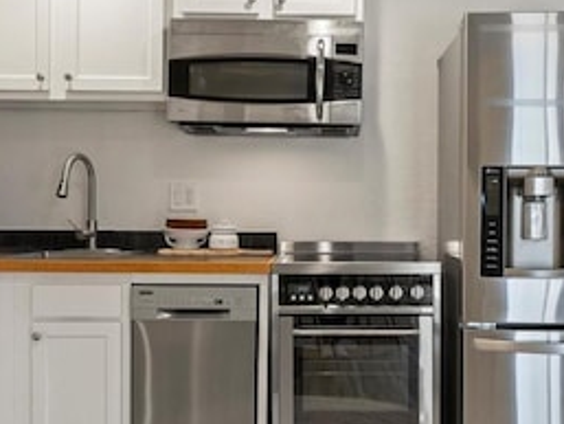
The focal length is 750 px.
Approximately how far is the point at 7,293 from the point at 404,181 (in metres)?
1.74

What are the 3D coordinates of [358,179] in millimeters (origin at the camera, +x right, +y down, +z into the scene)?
(359, -151, 3462)

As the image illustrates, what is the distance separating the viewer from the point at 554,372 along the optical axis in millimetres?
2607

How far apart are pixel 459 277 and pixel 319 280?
0.52 metres

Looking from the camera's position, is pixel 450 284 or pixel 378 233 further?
pixel 378 233

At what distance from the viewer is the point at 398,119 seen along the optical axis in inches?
135

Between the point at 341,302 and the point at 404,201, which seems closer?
the point at 341,302

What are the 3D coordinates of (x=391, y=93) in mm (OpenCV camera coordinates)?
(509, -543, 3439)

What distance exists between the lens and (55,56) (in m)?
3.16

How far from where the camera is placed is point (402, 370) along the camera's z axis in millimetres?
2773

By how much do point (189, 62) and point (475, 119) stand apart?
1.17 meters

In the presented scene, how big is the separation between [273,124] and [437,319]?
40.5 inches

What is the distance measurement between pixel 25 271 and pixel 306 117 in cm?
123

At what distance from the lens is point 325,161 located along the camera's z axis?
137 inches

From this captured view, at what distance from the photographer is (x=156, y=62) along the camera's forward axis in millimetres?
3127

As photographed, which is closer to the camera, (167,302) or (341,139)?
(167,302)

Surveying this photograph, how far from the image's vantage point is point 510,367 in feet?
8.62

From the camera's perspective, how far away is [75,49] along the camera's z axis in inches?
124

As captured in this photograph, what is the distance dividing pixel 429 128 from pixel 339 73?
0.61 metres

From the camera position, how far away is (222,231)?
3351 mm

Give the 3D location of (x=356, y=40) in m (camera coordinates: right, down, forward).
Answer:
(0.31, -0.70, 3.07)
